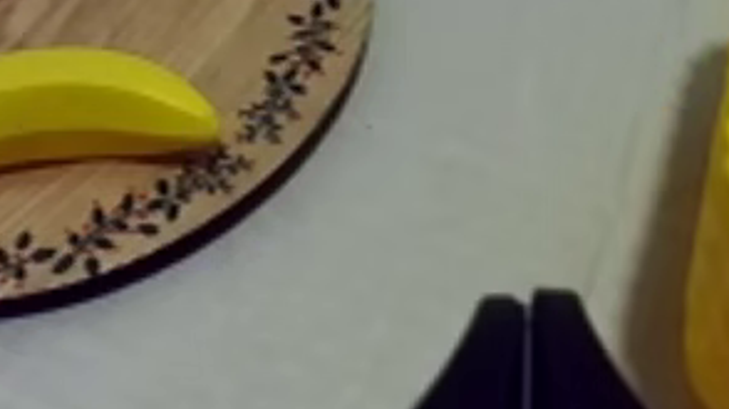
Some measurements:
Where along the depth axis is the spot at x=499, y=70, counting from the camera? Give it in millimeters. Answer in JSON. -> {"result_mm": 375}
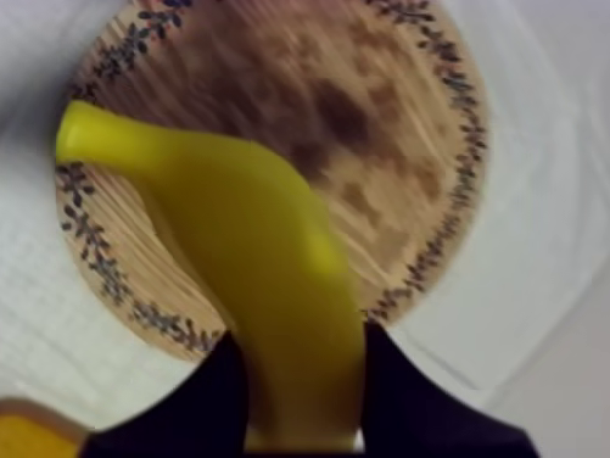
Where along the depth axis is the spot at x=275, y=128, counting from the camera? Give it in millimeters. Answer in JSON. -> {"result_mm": 293}
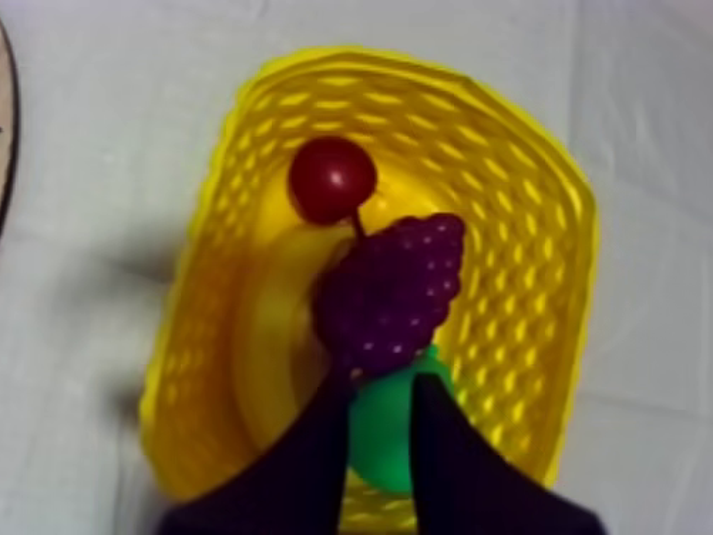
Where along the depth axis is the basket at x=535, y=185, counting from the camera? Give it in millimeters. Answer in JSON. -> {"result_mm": 272}
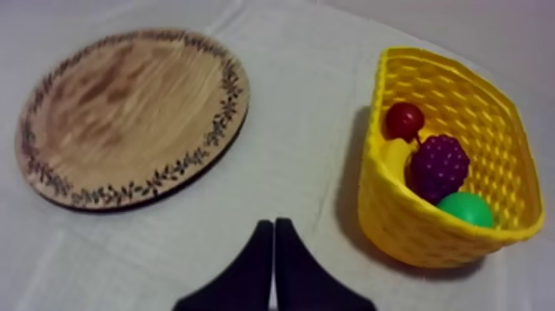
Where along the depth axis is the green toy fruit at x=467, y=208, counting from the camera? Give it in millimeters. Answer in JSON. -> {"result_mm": 257}
